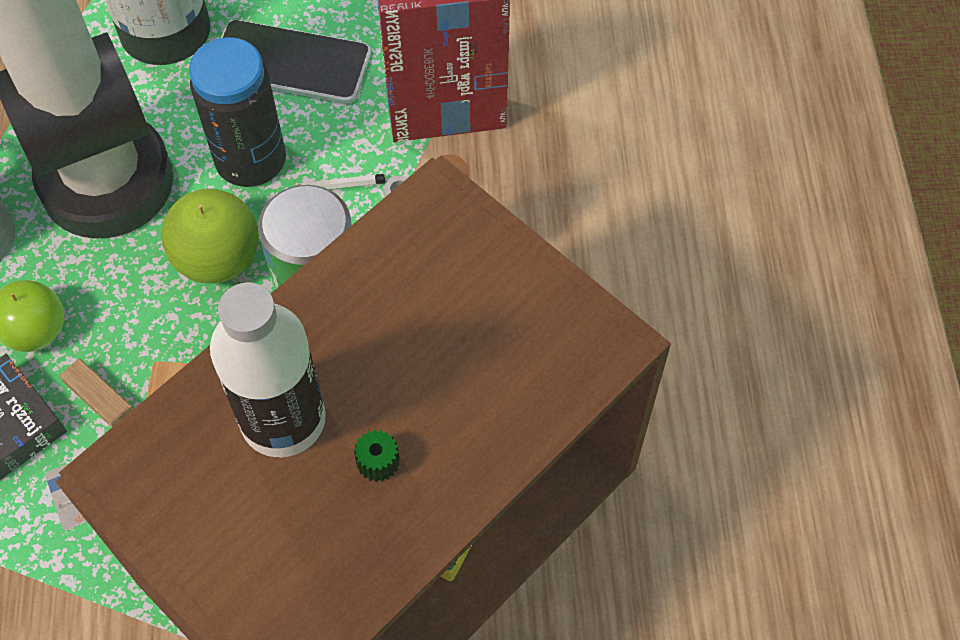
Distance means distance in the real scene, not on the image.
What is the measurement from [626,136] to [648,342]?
1.310 feet

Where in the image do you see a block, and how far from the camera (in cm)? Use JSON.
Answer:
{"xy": [95, 392], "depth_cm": 110.0}

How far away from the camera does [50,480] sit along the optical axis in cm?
108.4

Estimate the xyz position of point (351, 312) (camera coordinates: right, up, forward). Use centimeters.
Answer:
(-8.6, 0.5, 89.6)

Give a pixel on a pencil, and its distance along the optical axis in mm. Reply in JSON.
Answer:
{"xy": [349, 181], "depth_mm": 1206}

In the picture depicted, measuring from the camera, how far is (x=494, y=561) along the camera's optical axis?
1.042 metres

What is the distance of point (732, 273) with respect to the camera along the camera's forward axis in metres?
1.172

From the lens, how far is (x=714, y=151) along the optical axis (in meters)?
1.231

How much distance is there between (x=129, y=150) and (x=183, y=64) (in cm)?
15.5

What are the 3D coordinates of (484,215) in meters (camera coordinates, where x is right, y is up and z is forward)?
(0.003, 0.072, 0.931)

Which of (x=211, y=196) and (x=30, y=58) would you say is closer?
(x=30, y=58)

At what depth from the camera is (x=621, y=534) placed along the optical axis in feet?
3.490

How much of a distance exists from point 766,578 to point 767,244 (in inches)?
11.93

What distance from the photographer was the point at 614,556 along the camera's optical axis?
41.55 inches

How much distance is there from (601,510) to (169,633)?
34.8 cm

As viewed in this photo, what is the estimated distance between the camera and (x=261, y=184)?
1.207 m

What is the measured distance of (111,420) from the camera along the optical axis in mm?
1089

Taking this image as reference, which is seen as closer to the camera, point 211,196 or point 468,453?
point 468,453

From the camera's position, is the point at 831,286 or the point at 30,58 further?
the point at 831,286
